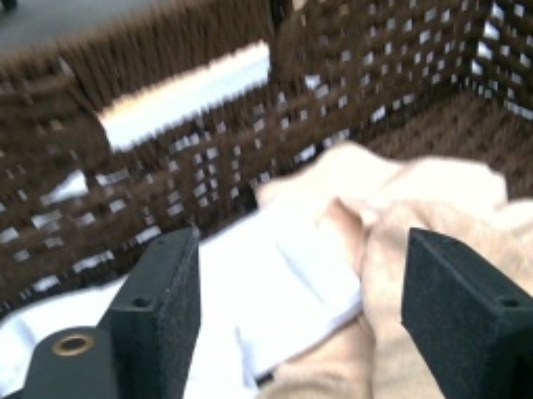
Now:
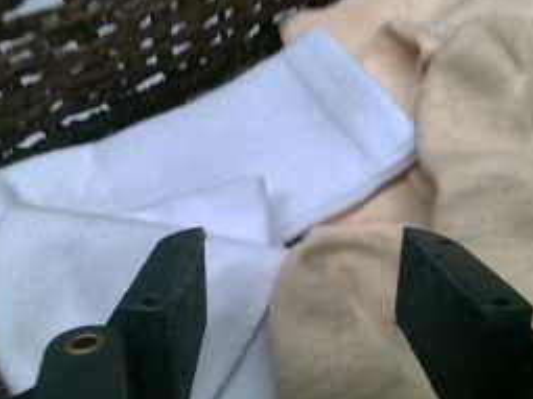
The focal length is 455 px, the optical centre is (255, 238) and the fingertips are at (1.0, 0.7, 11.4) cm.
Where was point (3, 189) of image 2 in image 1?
[21, 330]
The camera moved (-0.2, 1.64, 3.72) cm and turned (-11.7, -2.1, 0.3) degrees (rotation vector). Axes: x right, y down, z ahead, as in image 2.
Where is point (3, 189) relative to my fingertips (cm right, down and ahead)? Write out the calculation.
Same point in image 1: (21, 330)
Lens distortion: small
With the camera's turn undone = (21, 330) rotated by (11.7, 2.1, -0.3) degrees = (46, 236)
Disparity in y = 236 - 189 = 47 px
Pixels from centre = 236 - 238 = -2 px
Depth = (focal length * move down - pixels from centre * move ahead) / disparity = (455 * 1.64 - (-2) * 3.72) / 47 = (746.2 - (-7.44)) / 47 = 753.64 / 47 = 16.0 cm
Right of the camera = (x - centre x) * depth / focal length = (3 - 255) * 16.0 / 455 = -8.9 cm
Down from the camera = (y - centre y) * depth / focal length = (189 - 238) * 16.0 / 455 = -1.7 cm
From the fingertips = (right, down, depth) - fingertips = (-8.9, -1.7, 16.0) - (1.0, 0.7, 11.4) = (-9.9, -2.4, 4.6) cm
Would the fingertips close on that exact spot? no
